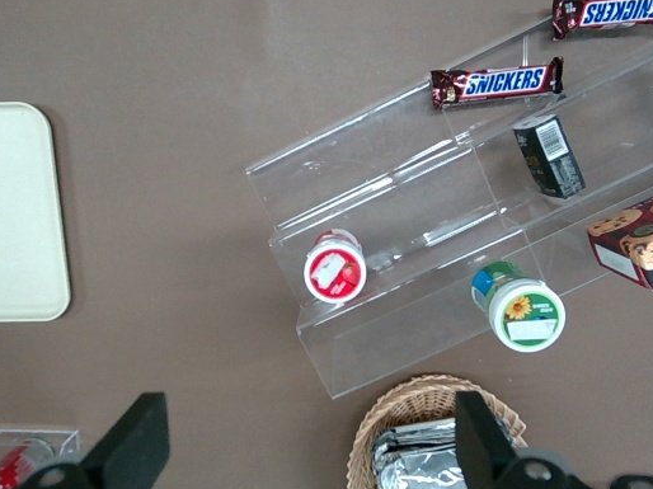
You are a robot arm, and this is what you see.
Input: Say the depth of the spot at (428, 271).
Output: ~557 millimetres
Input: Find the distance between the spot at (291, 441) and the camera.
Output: ~644 millimetres
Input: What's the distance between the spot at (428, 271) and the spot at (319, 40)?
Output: ~281 millimetres
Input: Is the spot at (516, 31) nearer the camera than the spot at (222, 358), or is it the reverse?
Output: The spot at (516, 31)
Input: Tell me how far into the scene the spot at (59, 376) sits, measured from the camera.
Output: ~645 millimetres
